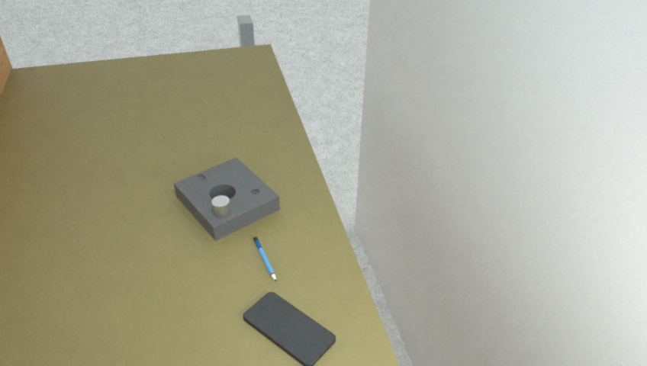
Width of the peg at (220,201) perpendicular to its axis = 34 mm
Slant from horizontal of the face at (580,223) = 90°
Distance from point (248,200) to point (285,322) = 298 mm
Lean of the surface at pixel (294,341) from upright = 90°
